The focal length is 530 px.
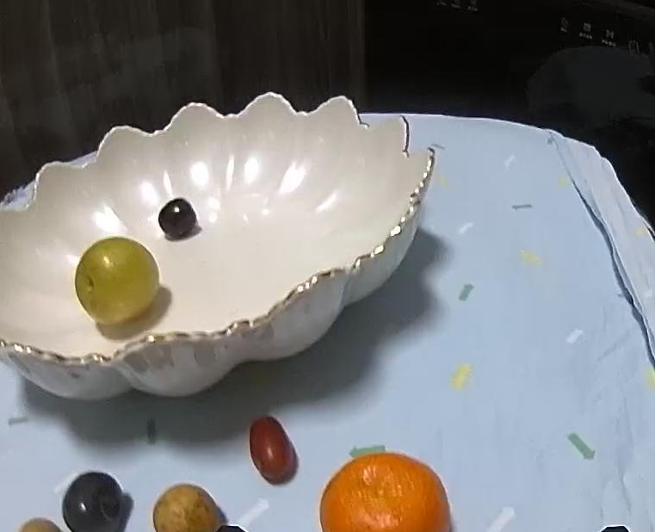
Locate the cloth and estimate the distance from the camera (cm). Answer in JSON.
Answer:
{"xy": [544, 327], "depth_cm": 25.2}

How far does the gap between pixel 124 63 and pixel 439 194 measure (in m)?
0.503

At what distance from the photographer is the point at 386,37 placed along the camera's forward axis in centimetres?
72.1

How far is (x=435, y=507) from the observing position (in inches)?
5.99

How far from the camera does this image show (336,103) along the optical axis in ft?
1.228

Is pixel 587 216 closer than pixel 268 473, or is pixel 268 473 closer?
pixel 268 473

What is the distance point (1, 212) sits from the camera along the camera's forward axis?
0.314m

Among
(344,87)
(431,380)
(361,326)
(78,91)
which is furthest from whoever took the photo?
(344,87)

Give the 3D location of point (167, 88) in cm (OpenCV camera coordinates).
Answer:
(-22.9, -25.7, 70.0)

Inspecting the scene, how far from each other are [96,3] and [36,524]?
0.631m

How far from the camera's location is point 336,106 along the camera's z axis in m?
0.373

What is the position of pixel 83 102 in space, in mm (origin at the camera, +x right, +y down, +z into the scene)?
(-331, -234, 641)

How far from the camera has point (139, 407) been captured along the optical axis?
0.800ft

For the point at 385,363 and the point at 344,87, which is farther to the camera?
the point at 344,87

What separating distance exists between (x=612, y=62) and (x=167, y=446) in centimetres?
48.9

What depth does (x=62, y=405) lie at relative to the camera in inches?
9.90

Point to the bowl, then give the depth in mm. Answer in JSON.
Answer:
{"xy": [277, 327], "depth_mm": 199}

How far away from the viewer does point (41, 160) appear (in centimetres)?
64.4

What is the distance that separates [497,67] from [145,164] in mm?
404
